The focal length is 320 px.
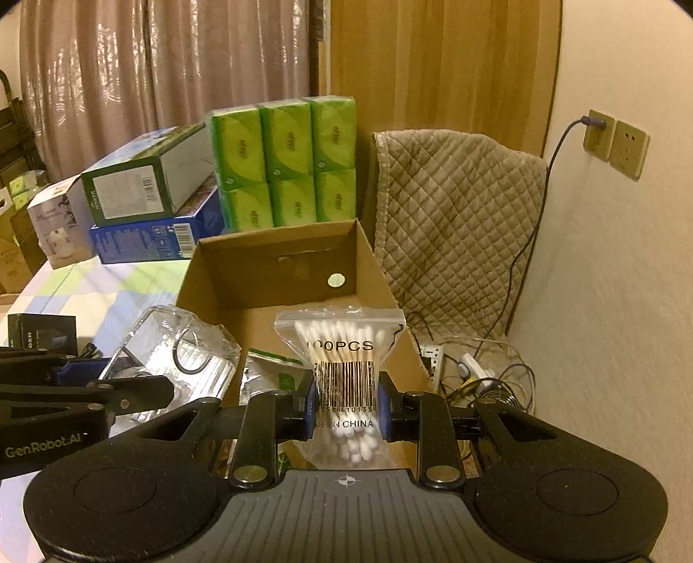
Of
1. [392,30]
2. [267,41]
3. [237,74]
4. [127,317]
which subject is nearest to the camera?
[127,317]

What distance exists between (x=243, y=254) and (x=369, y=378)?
1.081 ft

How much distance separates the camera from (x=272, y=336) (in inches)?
17.18

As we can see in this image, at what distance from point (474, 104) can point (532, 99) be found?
0.150 m

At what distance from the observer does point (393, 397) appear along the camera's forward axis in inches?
4.05

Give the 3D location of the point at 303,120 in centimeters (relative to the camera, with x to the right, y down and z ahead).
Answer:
(-7.1, -26.8, 49.7)

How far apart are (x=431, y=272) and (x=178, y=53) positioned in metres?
1.472

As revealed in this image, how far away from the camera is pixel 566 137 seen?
548mm

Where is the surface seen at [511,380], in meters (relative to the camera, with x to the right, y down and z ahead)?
(0.415, 0.244, 0.725)

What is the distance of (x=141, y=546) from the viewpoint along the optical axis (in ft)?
0.099

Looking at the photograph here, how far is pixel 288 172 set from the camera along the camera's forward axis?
0.542 metres

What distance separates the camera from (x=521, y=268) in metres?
0.759

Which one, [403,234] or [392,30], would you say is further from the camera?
[403,234]

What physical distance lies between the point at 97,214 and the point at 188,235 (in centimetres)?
22.2

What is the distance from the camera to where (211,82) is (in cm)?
121.7

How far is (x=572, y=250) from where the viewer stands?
1.898 feet

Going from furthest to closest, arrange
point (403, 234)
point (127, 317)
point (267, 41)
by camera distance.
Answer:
1. point (267, 41)
2. point (403, 234)
3. point (127, 317)

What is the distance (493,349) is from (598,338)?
0.343 meters

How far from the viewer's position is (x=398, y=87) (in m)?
0.574

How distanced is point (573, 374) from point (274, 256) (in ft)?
2.091

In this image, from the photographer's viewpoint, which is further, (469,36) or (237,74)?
(237,74)

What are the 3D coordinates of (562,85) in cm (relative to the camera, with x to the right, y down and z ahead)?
(47.8, -44.8, 51.8)

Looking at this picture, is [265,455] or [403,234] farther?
[403,234]
